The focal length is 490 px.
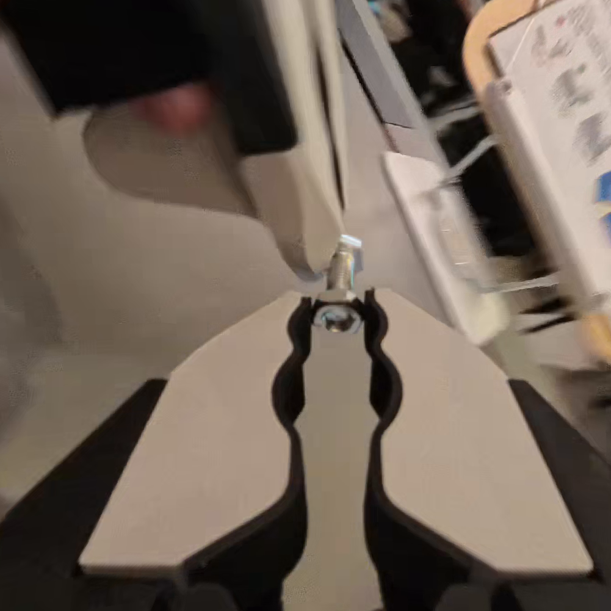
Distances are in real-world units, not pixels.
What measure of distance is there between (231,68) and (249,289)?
0.619ft

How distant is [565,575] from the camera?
0.191 ft

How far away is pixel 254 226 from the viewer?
0.307m

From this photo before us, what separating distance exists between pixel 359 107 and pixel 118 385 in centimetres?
41.9

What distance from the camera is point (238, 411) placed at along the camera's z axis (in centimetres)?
8.7

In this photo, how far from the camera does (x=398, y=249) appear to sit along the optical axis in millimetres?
451

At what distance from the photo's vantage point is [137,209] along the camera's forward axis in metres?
0.244

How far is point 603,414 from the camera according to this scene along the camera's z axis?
14.267 feet

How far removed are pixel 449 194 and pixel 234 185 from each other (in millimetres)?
540

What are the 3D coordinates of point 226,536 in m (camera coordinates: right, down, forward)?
(-0.010, 0.031, 0.065)

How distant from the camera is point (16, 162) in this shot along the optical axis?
20.8 cm

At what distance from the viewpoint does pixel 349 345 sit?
33.1 centimetres

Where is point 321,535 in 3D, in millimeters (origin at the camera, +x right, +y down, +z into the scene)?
(9, 118, 244)

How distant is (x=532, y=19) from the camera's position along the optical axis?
0.407 m

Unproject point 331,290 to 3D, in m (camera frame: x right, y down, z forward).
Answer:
(0.008, -0.004, 0.135)
